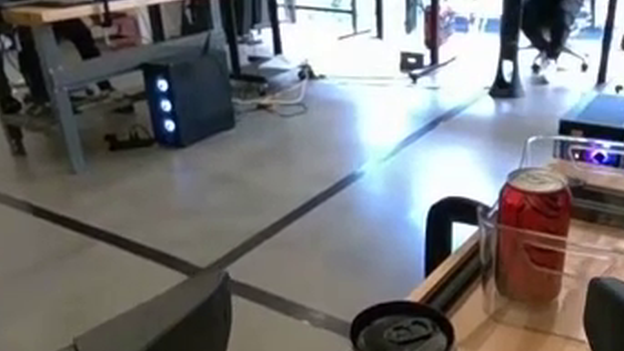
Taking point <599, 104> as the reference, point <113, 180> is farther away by eighty-six centimetres.
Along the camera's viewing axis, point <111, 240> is two hundred fifty centimetres out.
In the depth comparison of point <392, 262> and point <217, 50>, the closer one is point <392, 262>.
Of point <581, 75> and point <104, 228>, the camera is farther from point <581, 75>.
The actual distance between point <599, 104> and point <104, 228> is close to two hundred ten centimetres.
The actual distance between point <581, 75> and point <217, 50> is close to two hundred fifty-three centimetres.
